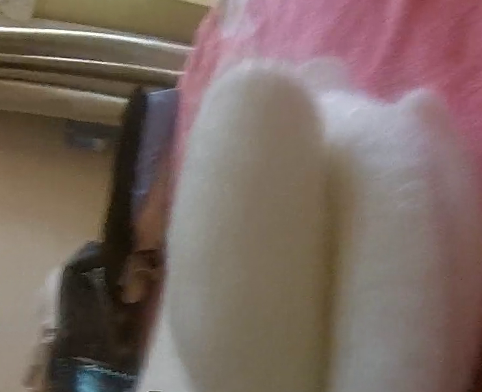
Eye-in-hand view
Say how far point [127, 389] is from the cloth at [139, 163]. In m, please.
about 0.33 meters
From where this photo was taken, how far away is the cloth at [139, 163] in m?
about 0.62 meters
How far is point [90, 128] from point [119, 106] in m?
about 0.16 meters
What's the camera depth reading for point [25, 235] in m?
about 1.75 meters
